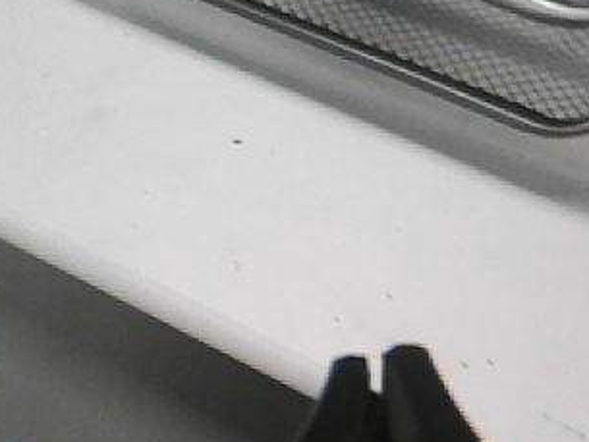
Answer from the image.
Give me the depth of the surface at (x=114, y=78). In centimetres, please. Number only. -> 34.8
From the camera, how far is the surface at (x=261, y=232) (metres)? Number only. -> 0.316
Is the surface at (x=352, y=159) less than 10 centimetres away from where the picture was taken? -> no
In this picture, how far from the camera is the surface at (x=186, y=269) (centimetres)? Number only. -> 31.9
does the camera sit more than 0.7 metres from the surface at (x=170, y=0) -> no
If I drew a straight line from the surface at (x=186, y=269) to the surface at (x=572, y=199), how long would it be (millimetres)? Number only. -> 128
